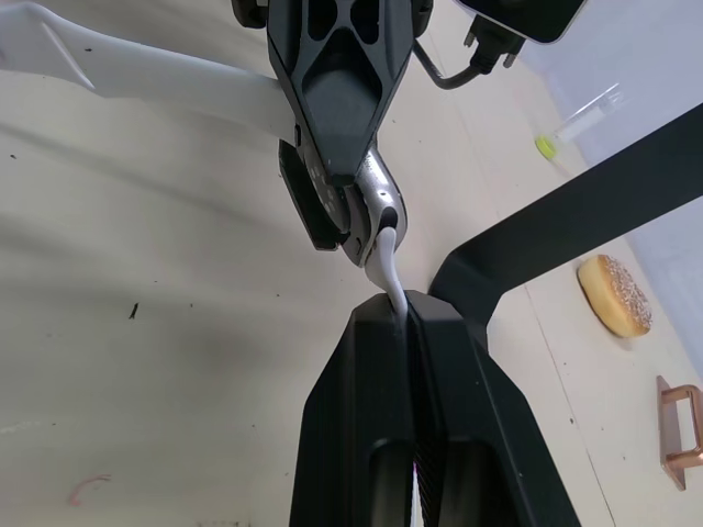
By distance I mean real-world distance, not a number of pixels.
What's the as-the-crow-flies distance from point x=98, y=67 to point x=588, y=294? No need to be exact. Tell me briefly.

Roughly 47 cm in a straight line.

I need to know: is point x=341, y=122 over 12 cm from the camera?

No

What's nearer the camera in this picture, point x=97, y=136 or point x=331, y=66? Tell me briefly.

Going with point x=331, y=66.

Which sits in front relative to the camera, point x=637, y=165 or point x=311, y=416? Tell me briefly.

That would be point x=311, y=416.

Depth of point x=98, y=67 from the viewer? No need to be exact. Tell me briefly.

9 cm from the camera.

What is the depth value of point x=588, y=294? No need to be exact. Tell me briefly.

That's 44 cm.

